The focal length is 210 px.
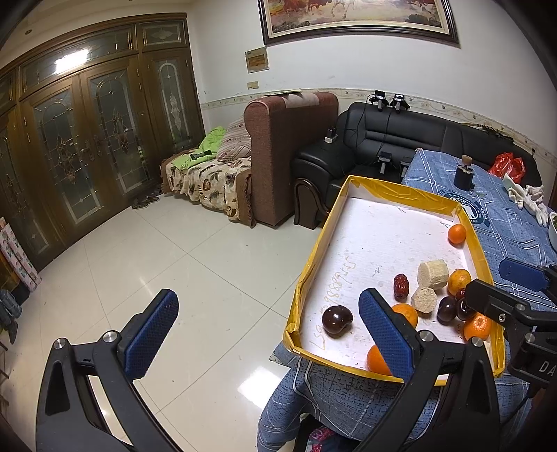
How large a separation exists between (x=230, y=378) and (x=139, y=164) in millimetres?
2634

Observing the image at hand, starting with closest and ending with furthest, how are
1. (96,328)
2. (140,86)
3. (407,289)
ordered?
(407,289) → (96,328) → (140,86)

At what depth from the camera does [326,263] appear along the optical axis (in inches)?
9.97

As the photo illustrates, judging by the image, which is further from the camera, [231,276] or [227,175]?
[227,175]

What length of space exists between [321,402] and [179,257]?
146.8 cm

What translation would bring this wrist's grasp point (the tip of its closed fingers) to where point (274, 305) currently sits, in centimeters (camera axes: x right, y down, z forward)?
(3.8, 37.4, 95.3)

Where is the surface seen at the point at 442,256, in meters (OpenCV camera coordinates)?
(0.254, 0.041, 0.233)

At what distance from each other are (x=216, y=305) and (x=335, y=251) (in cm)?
100.9

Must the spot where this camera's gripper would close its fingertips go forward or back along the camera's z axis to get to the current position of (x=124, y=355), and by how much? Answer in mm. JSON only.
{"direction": "back", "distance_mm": 78}

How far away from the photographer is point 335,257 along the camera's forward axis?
0.858 ft

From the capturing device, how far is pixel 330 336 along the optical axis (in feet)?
0.584

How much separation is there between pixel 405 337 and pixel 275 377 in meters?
0.928

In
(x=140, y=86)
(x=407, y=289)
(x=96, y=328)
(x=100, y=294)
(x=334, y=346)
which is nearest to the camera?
(x=334, y=346)

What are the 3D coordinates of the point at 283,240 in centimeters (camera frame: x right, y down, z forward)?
(11.3, 8.5, 150.3)

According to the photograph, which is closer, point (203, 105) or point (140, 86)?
point (140, 86)

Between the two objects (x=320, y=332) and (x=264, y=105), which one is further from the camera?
(x=264, y=105)

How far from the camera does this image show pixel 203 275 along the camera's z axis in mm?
1305

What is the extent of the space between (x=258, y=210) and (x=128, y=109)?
215.6cm

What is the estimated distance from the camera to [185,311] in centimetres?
108.9

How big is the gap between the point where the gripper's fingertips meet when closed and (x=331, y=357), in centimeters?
10.3

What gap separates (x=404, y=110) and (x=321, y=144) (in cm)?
78.2

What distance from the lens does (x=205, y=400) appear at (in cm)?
68.1

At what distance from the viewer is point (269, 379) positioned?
0.761 metres

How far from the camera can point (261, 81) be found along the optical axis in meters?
2.011

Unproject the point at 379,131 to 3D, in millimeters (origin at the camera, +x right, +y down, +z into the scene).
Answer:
(845, -730, 1351)

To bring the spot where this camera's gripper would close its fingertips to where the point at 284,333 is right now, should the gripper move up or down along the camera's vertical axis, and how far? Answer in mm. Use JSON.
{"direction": "down", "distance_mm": 46}

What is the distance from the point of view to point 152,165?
250.4 centimetres
